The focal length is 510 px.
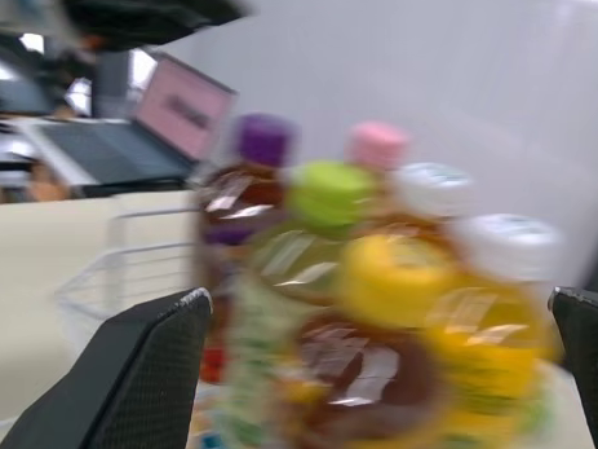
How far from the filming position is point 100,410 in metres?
0.061

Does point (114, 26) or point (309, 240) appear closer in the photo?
point (309, 240)

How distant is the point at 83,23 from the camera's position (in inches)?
13.96

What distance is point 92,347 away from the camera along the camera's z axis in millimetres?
72

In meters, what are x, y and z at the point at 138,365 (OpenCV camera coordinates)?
(-0.022, 0.019, 0.069)

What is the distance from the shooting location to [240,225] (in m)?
0.278

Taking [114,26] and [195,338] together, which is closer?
[195,338]

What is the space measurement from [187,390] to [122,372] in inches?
1.00

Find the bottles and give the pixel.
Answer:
[370, 334]

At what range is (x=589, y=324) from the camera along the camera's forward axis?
85 millimetres

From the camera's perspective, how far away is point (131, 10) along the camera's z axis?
1.127ft

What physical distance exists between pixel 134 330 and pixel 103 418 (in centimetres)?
1.6

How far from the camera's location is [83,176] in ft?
3.530

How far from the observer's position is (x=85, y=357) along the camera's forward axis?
70mm

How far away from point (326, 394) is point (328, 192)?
9.3cm

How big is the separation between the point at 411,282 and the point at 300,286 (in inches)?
3.01

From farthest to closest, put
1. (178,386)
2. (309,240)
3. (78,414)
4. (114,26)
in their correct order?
(114,26) > (309,240) > (178,386) > (78,414)

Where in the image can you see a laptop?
(182, 105)

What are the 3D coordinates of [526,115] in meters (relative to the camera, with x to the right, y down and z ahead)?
(0.357, -0.171, 0.775)
